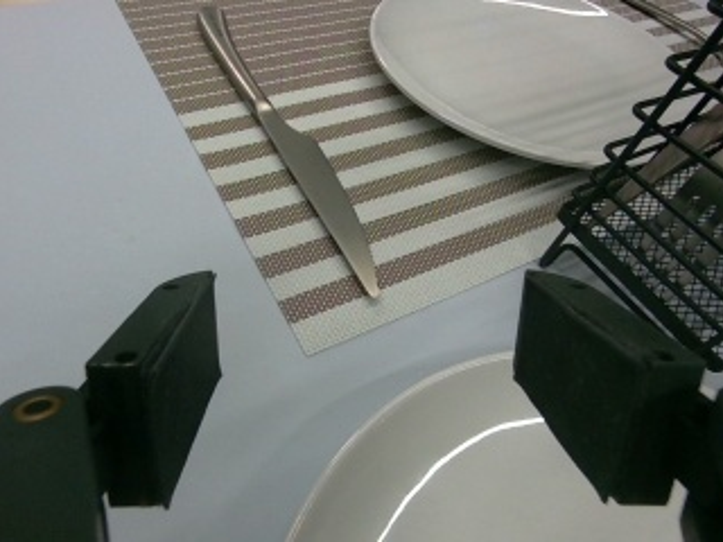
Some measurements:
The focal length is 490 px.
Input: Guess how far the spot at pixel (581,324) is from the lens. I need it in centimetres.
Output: 8.3cm from the camera.
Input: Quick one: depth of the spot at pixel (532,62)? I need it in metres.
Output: I'd say 0.321m.
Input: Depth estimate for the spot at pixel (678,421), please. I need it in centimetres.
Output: Roughly 7.1cm from the viewpoint.
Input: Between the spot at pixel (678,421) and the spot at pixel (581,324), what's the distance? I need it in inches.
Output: It comes to 0.7in.
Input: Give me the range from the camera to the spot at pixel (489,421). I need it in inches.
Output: 6.5in or so.
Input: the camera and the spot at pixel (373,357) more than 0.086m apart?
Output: Yes.
